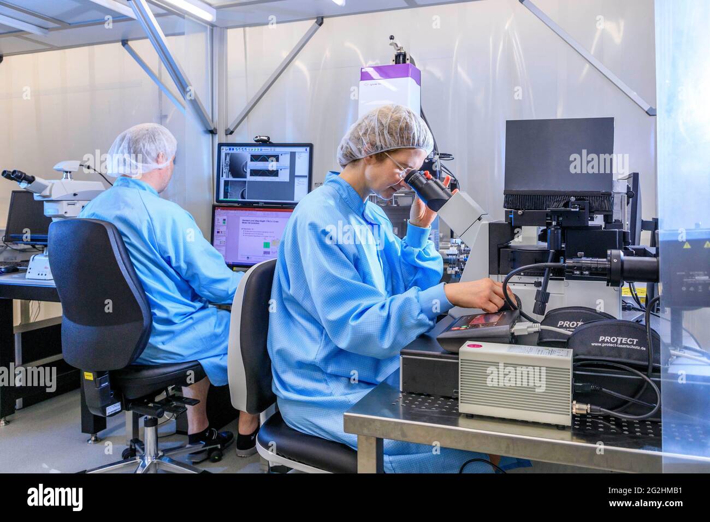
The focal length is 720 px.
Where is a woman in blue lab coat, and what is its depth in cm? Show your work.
Position in the image: (362, 290)
Endpoints: (354, 446), (373, 111)
Size in pixels = sqrt((373 - 354)**2 + (446 - 111)**2) = 336 px
Physical size ~ 86.4 cm
Depth = focal length * physical size / size in pixels = 720 * 86.4 / 336 = 185.1 cm
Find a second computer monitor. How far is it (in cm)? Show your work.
Position in the image: (263, 173)
Endpoints: (217, 176), (312, 170)
Size in pixels = sqrt((312 - 217)**2 + (176 - 170)**2) = 95 px
Physical size ~ 48.9 cm
Depth = focal length * physical size / size in pixels = 720 * 48.9 / 95 = 370.6 cm
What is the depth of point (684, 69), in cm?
114.9
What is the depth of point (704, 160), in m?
1.134
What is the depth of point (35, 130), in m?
4.116
